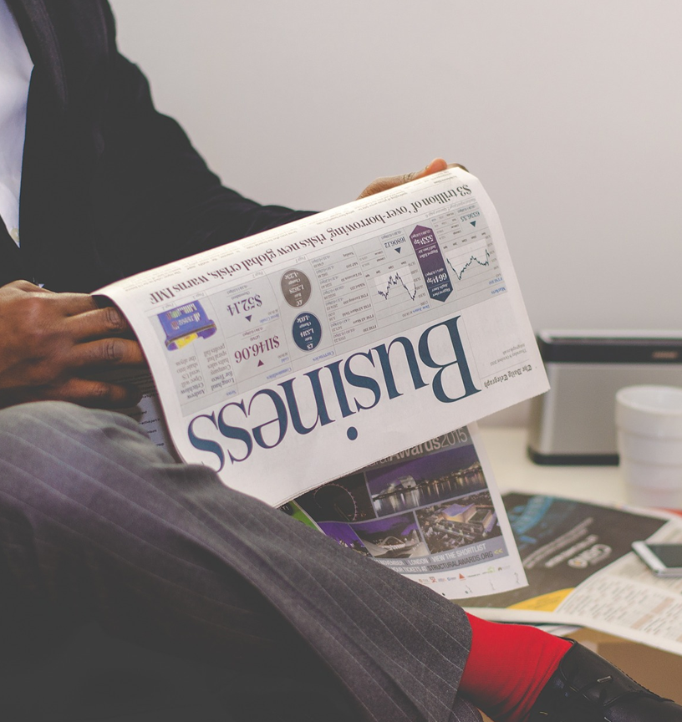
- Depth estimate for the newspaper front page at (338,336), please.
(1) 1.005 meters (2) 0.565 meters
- (1) 1.005 meters
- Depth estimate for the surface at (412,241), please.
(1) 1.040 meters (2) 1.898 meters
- (1) 1.040 meters
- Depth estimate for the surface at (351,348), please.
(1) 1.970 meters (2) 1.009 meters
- (2) 1.009 meters
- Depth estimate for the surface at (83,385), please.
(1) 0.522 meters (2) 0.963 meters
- (2) 0.963 meters
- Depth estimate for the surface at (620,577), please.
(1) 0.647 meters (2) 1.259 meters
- (2) 1.259 meters
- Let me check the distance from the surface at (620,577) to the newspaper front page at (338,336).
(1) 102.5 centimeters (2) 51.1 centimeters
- (2) 51.1 centimeters
